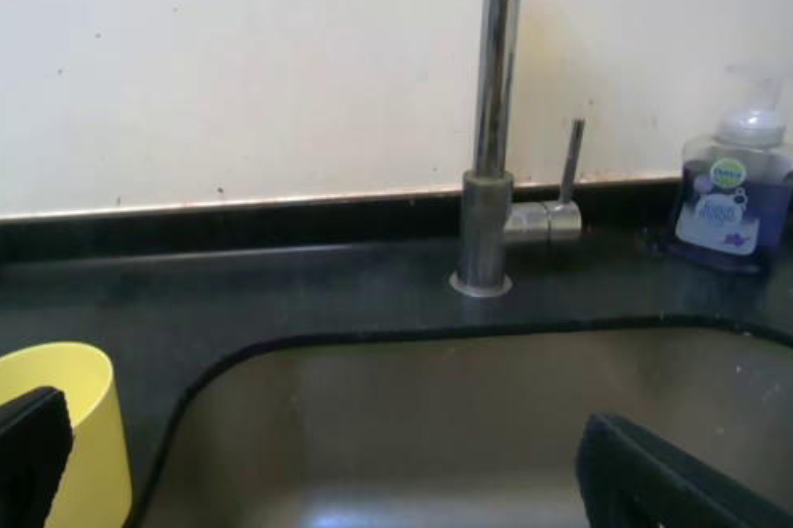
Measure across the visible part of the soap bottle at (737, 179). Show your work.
Physical size ≈ 15.9 cm
Edges: (709, 266), (775, 68)
Size in pixels = sqrt((775 - 709)^2 + (266 - 68)^2) = 209 px
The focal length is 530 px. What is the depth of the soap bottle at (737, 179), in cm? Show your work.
Depth = focal length * physical size / size in pixels = 530 * 15.9 / 209 = 40.3 cm
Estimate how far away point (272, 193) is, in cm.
50.5
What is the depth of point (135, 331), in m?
0.414
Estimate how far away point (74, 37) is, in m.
0.444
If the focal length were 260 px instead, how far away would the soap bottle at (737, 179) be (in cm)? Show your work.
Depth = focal length * physical size / size in pixels = 260 * 15.9 / 209 = 19.8 cm
